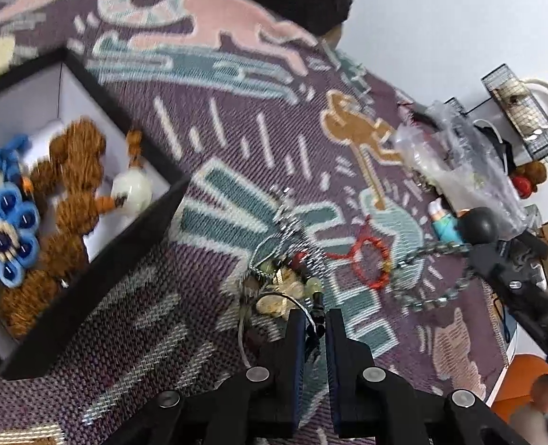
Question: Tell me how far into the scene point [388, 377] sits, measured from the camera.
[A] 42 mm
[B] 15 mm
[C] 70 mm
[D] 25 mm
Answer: [C] 70 mm

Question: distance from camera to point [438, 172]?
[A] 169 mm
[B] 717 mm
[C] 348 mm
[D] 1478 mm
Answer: [C] 348 mm

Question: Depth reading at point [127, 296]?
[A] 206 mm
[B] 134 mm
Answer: [B] 134 mm

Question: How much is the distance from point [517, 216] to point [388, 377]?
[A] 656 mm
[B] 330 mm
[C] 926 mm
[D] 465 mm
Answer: [D] 465 mm

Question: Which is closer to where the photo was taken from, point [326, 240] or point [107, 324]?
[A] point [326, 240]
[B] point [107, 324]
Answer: [B] point [107, 324]

